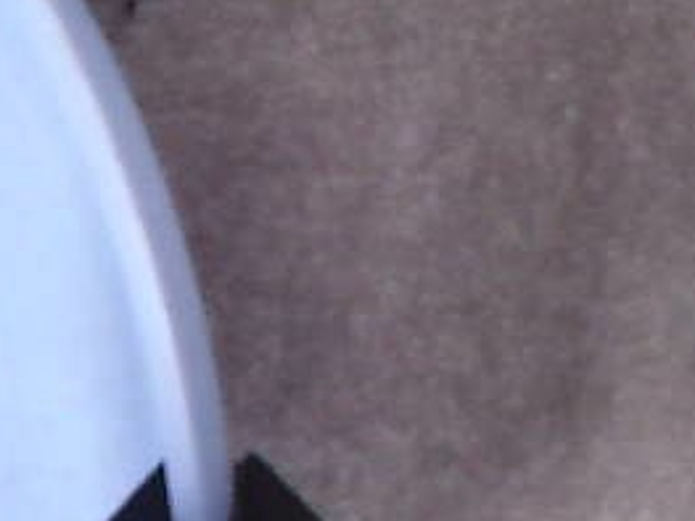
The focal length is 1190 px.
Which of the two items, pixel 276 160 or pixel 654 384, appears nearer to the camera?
pixel 654 384

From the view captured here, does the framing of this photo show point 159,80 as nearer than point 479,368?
No

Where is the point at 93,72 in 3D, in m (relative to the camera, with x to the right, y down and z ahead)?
(-0.021, -0.015, 0.096)

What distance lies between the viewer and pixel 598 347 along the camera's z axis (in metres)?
0.21

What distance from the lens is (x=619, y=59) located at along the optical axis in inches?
8.47

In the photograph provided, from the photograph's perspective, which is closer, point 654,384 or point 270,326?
point 654,384

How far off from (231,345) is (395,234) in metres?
0.04

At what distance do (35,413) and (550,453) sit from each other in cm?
10.0

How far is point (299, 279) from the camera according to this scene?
226 mm

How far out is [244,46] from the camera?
23.7cm

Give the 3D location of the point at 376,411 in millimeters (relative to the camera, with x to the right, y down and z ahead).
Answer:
(5, 27, 218)

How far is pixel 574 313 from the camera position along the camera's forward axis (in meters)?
0.21

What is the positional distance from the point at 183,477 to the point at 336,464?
0.12 m

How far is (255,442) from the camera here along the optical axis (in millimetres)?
223

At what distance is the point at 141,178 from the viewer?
9.7 centimetres

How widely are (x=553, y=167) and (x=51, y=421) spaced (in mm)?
111

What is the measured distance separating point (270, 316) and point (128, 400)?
10.0 cm

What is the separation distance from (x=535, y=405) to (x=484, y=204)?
36 mm

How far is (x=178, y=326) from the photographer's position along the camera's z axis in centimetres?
9.8

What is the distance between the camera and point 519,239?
215 mm

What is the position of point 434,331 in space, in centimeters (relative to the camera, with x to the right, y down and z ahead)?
(1.5, 1.3, 21.7)
